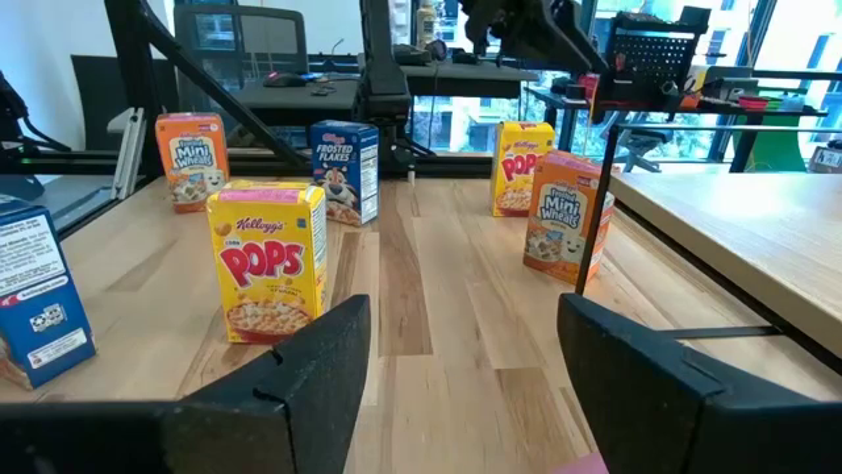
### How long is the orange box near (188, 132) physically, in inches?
4.9 inches

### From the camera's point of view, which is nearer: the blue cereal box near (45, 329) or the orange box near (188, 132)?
the blue cereal box

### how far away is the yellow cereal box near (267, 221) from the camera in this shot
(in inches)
11.8 inches

